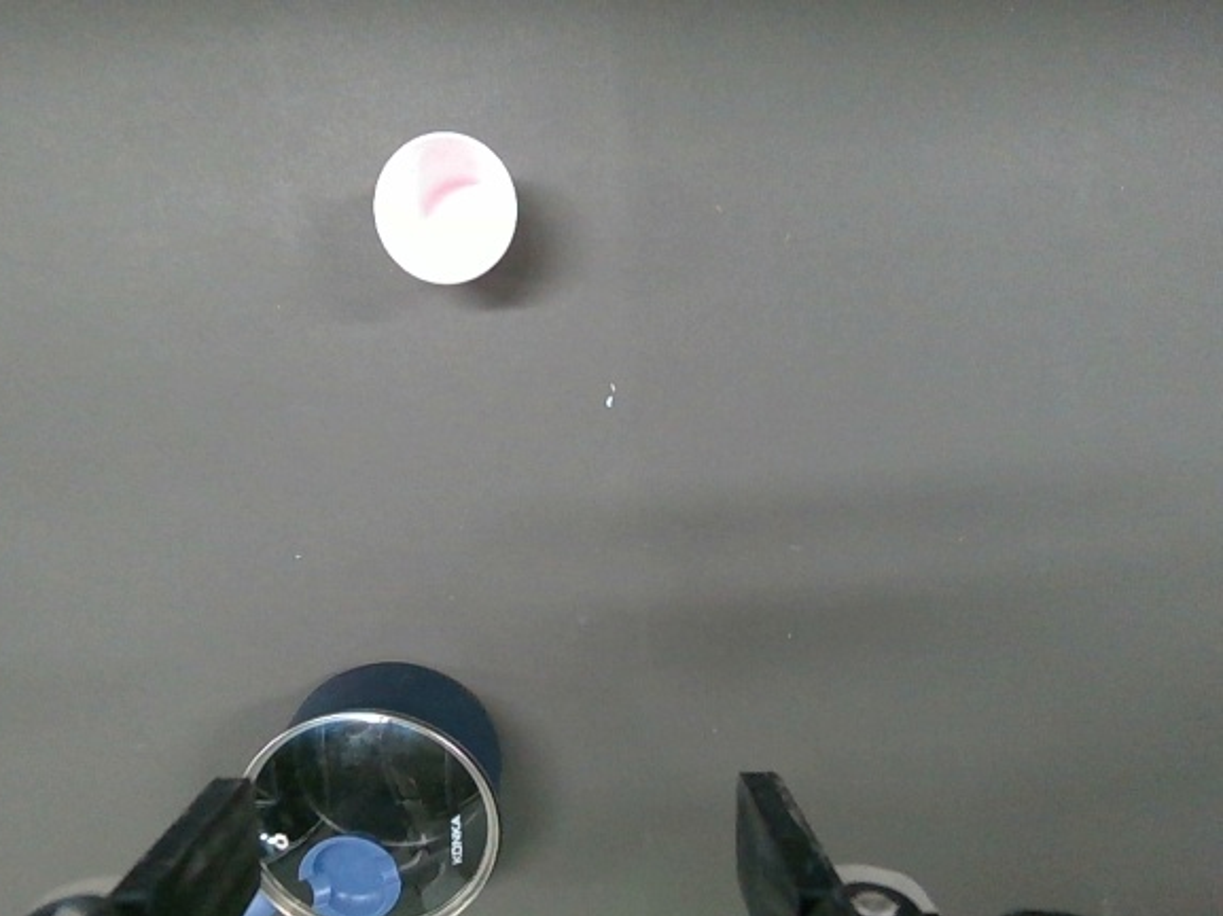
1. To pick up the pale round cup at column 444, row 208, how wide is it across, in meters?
0.078 m
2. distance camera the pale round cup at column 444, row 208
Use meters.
0.469 m
